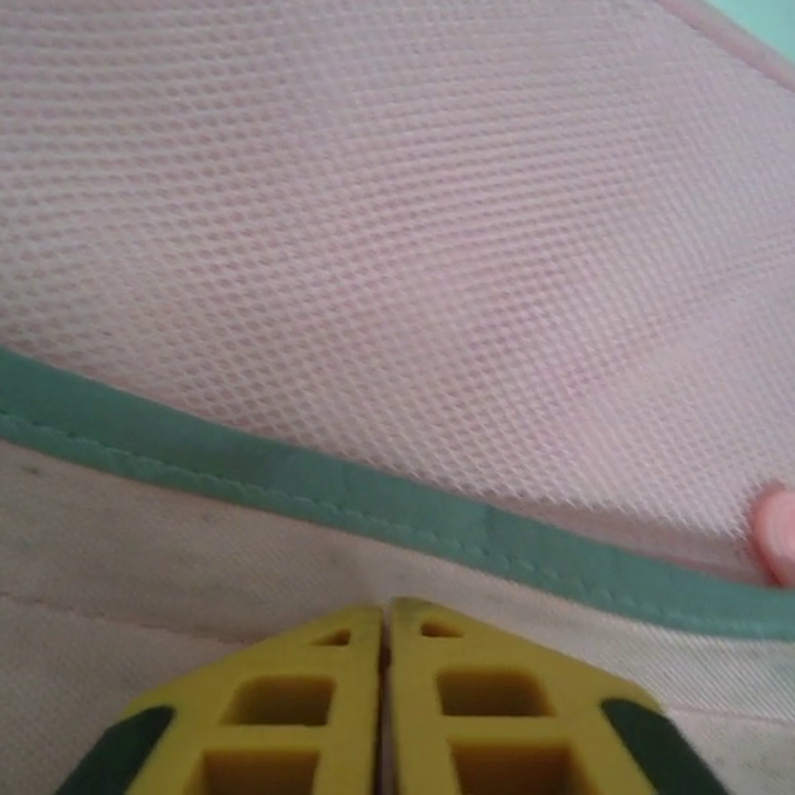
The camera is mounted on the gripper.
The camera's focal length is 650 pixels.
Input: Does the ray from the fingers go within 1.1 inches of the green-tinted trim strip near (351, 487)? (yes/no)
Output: yes
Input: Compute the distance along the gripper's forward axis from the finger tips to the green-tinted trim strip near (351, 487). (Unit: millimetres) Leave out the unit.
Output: 16
